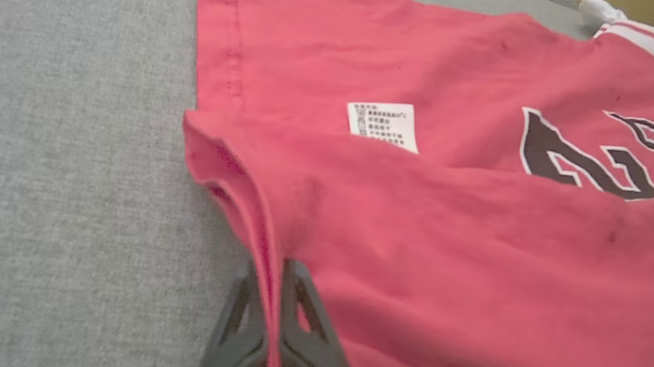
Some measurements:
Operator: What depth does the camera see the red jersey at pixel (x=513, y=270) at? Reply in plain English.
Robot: The camera is 15 centimetres from the red jersey at pixel (x=513, y=270).
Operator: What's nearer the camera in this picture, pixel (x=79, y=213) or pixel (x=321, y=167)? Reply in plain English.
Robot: The closer one is pixel (x=79, y=213).
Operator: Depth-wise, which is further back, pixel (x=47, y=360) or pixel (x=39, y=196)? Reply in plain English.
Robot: I think pixel (x=39, y=196).
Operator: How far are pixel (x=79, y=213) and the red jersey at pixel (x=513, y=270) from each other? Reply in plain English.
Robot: About 13 centimetres apart.
